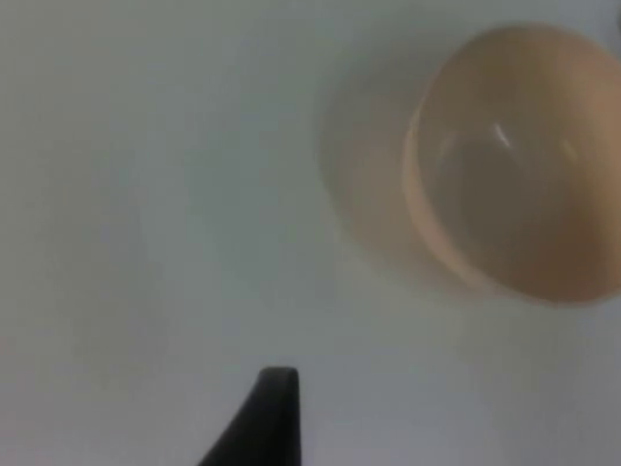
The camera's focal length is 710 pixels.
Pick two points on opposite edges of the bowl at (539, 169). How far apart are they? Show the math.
Physical span ~ 13.8 cm
Edges: (519, 291), (565, 30)
Apparent span = sqrt((565 - 519)**2 + (291 - 30)**2) = 265 px
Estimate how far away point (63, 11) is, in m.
0.37
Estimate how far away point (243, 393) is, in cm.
35.1
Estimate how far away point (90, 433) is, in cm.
32.7
